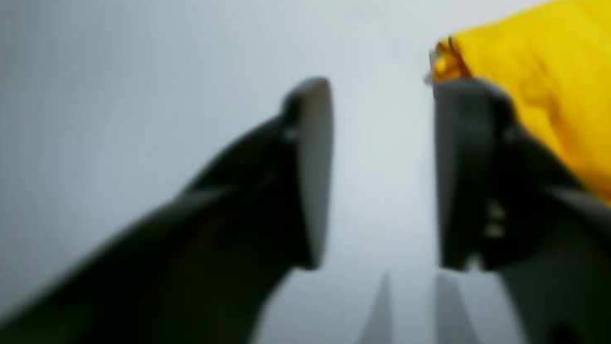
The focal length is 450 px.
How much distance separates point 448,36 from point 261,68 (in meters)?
0.138

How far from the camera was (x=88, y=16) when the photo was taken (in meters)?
0.305

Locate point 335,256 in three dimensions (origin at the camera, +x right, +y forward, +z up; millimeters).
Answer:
(19, 272, -49)

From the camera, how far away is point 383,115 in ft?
0.976

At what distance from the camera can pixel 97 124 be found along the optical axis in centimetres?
28.7

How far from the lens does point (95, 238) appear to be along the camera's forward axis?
0.269 meters

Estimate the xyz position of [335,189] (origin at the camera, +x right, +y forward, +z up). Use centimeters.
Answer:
(1.9, 28.3, -1.0)

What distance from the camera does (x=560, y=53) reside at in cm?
27.0

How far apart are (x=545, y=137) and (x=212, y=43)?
22.4 cm

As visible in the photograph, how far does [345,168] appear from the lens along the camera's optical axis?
0.938 feet

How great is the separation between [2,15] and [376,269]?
271mm

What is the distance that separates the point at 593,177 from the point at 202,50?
26.4 cm

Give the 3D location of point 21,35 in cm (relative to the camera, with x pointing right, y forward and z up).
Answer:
(-16.7, 29.9, 8.3)

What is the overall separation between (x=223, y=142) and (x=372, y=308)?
0.131 m

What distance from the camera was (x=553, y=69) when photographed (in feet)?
0.877

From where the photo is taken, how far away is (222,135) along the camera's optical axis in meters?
0.289

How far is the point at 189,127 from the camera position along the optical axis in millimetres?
289

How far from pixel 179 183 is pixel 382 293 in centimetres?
13.3
